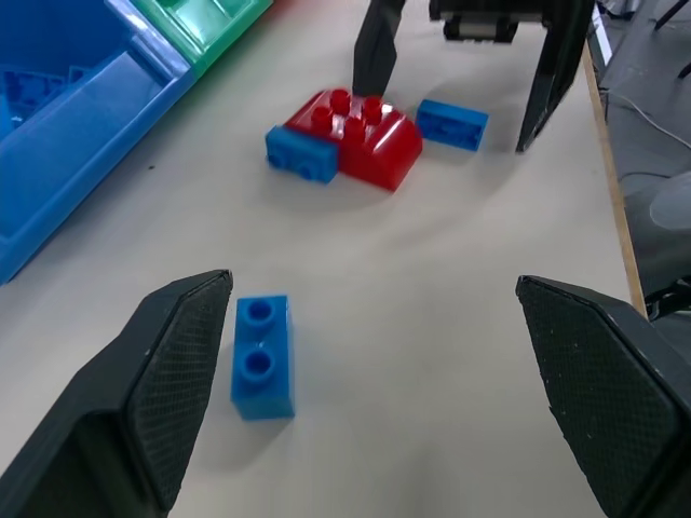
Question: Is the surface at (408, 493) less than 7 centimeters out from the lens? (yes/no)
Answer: No.

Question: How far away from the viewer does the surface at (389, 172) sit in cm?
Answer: 18.2

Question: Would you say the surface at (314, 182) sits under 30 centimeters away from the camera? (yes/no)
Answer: Yes.

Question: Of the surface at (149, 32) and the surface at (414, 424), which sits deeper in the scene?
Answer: surface at (149, 32)

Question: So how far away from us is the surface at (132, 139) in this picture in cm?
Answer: 17.4

